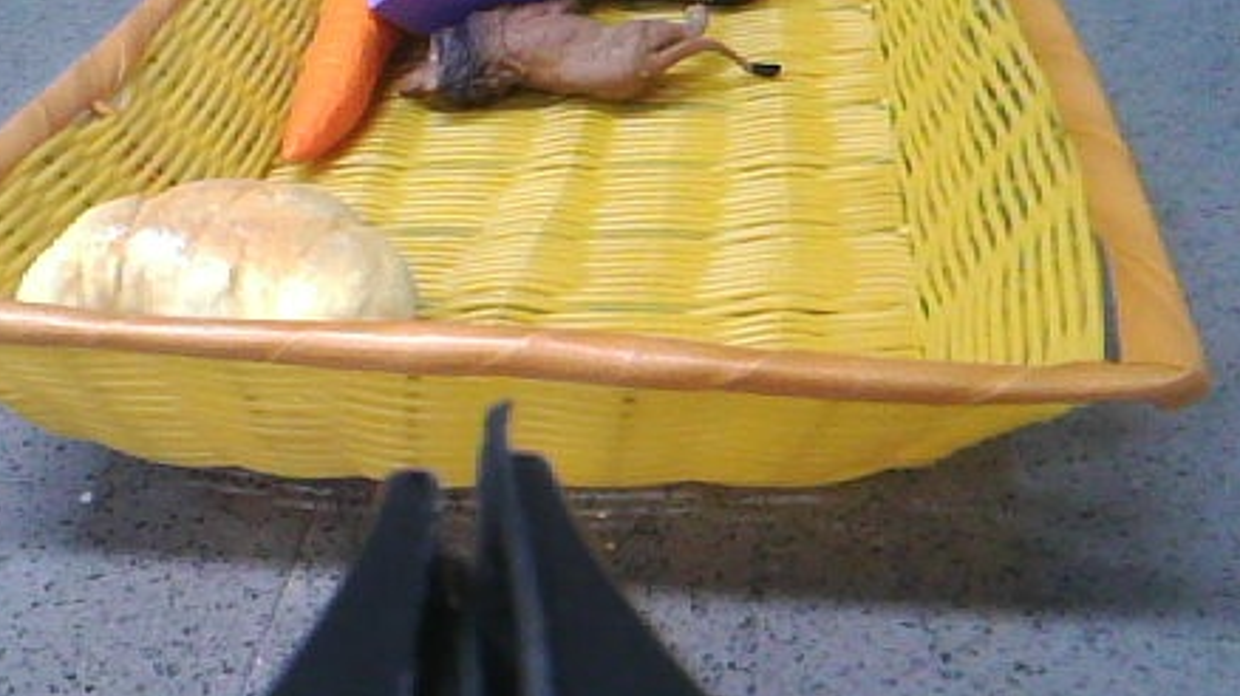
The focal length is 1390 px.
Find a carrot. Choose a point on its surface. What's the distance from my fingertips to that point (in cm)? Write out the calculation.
Where the fingertips would meet: pixel (479, 573), depth ~ 11.7 cm
Carrot: pixel (349, 52), depth ~ 50.6 cm
Forward = object depth - fingertip depth = 50.6 - 11.7 = 38.9 cm
Right of the fingertips ~ -3.7 cm
Down from the fingertips ~ -8.2 cm
Total distance = sqrt(forward**2 + right**2 + down**2) = sqrt(38.9**2 + (-3.7)**2 + (-8.2)**2) = 39.9 cm
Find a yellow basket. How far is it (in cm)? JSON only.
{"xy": [864, 264], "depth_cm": 41.2}
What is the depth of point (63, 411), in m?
0.329
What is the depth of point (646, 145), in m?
0.486
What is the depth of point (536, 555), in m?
0.094
